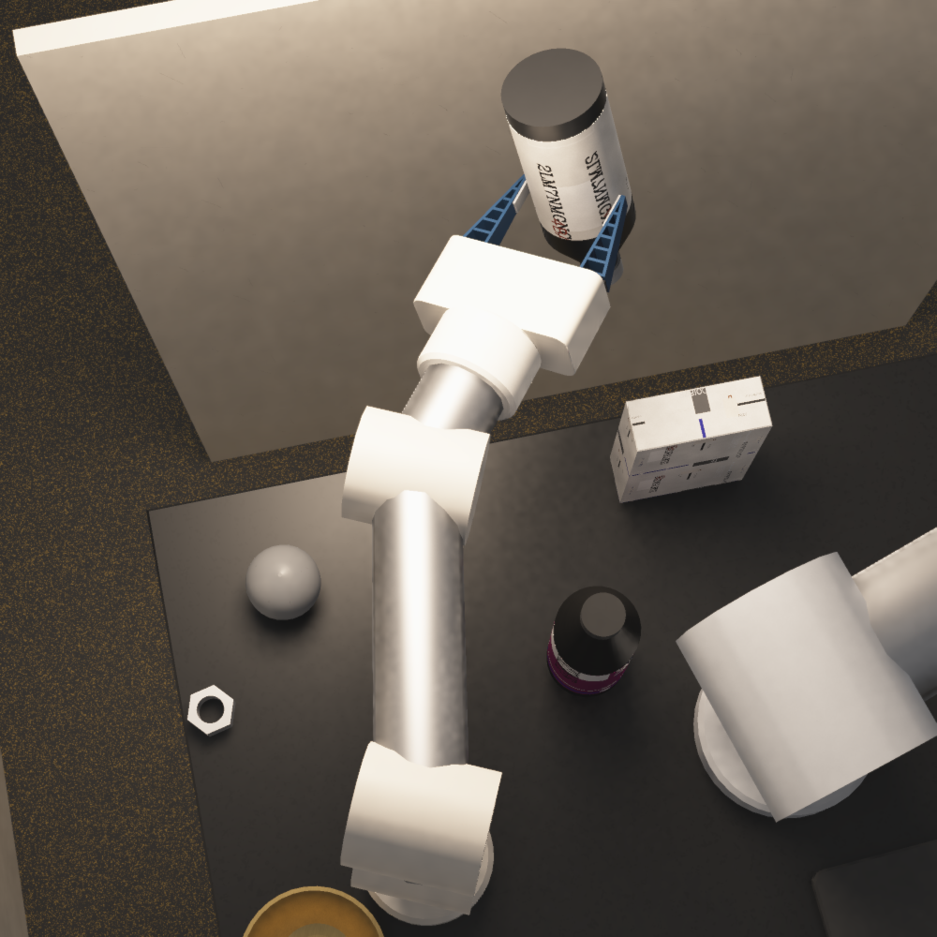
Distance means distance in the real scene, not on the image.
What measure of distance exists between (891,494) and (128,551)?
1.186 m

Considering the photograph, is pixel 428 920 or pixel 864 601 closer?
pixel 864 601

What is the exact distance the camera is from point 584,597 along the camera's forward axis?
1.388 metres

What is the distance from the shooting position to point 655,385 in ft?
8.307

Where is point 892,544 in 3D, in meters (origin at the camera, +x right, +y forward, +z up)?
(0.328, 1.550, -0.059)

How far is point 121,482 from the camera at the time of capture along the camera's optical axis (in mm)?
2498

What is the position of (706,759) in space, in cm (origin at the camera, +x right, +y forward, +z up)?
(17.5, 148.0, -21.5)

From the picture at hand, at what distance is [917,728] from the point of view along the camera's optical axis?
1056 millimetres

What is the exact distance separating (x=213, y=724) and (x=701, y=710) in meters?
0.363

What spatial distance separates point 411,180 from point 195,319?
33.7 cm

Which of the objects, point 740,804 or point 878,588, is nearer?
point 878,588

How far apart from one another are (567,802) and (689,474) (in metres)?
0.262

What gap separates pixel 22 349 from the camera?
253.9 cm

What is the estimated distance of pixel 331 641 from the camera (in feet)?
5.018

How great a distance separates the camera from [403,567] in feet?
4.069

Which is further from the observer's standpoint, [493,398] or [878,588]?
[493,398]

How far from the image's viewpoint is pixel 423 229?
1.882 metres
